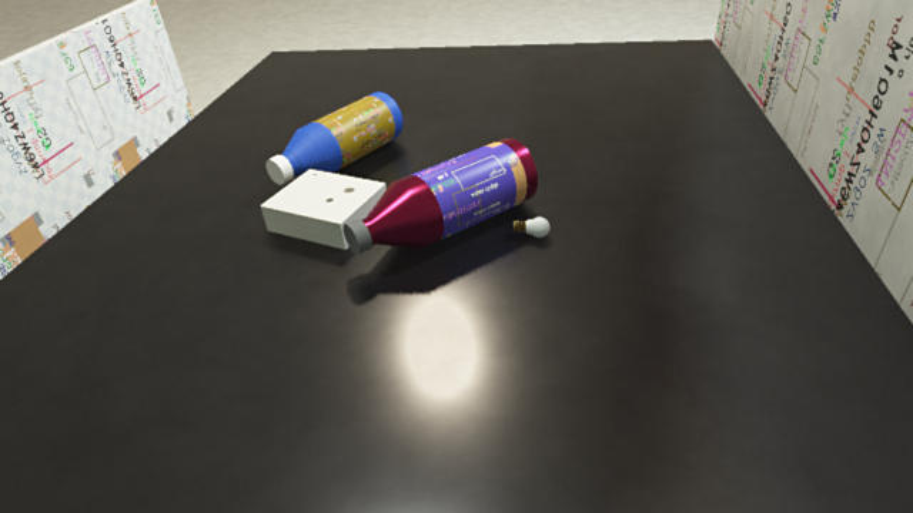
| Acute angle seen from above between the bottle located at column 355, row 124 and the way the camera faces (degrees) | 40 degrees |
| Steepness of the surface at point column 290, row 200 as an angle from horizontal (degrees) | 0 degrees |
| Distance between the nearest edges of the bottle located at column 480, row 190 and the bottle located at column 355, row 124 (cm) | 13.3 centimeters |
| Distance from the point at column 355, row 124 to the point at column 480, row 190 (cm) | 22.0 centimeters |
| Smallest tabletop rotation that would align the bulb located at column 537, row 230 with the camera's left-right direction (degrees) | 10 degrees |
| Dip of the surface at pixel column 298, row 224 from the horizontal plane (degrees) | 90 degrees |
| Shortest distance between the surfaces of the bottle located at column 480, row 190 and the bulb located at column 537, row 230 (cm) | 2.0 centimeters |
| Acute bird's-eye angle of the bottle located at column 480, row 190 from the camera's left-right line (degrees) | 36 degrees |
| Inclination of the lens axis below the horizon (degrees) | 36 degrees |
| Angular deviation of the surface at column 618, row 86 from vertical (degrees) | 90 degrees |
